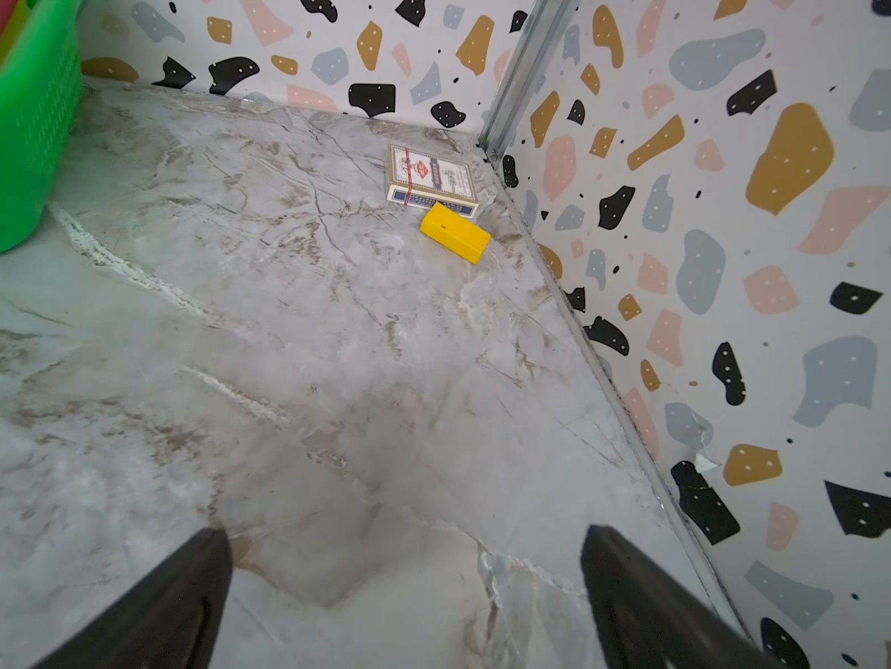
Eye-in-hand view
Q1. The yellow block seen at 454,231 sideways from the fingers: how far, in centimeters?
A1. 4 centimeters right

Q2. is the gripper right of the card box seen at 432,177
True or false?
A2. False

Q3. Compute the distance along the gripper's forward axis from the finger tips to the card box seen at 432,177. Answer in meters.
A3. 0.32 meters

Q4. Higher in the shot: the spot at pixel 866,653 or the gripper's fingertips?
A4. The gripper's fingertips

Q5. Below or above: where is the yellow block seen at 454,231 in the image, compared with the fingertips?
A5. Above

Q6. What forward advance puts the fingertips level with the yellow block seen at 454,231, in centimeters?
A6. 27 centimeters

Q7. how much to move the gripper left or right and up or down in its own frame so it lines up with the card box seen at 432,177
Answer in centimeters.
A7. 2 centimeters right / 5 centimeters up

